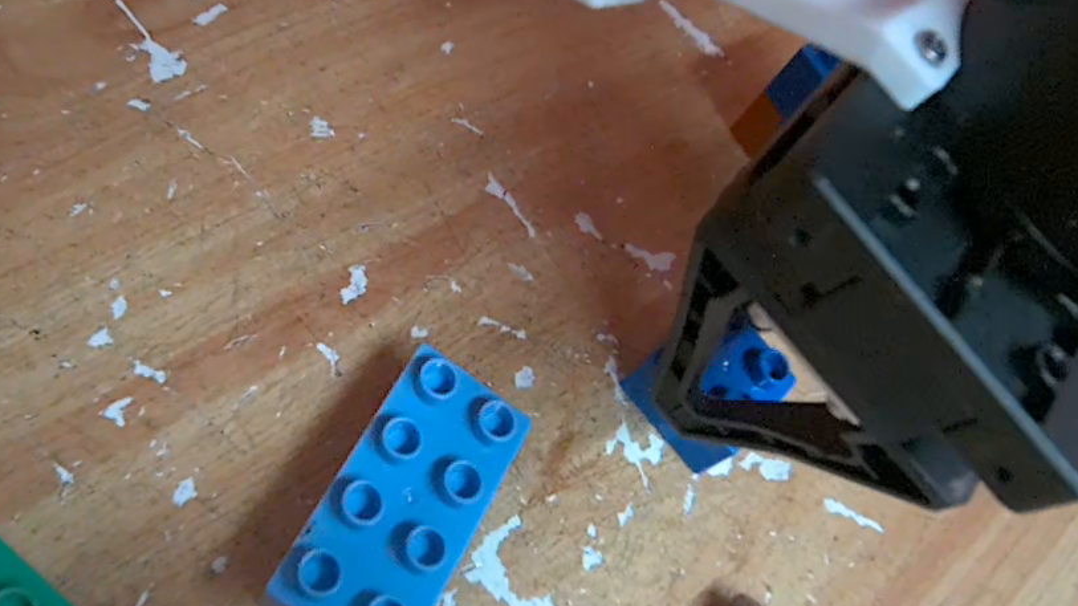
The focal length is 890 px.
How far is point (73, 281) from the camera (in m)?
0.21
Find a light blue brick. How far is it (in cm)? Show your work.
Position in the image: (378, 550)
Edge pixels: (338, 473), (465, 553)
Span in the image = √((465 - 338)² + (553 - 473)²) = 150 px
True span ≈ 3.2 cm
Depth = focal length · true span / span in the image = 890 · 3.2 / 150 = 19.0 cm
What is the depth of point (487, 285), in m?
0.24
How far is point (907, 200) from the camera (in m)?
0.15
